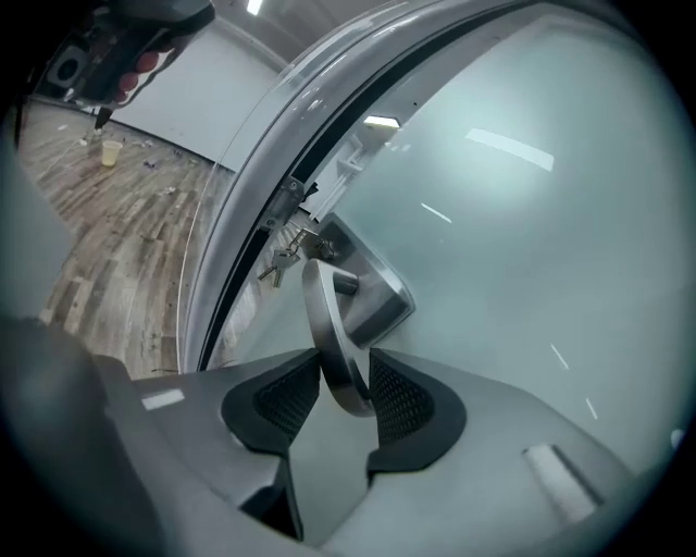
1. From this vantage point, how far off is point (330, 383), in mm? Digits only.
98
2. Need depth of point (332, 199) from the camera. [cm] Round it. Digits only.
466
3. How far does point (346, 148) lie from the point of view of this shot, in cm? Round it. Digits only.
399
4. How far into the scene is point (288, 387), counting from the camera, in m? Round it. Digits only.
0.07
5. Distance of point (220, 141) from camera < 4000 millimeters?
yes
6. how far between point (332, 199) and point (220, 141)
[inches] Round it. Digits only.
127
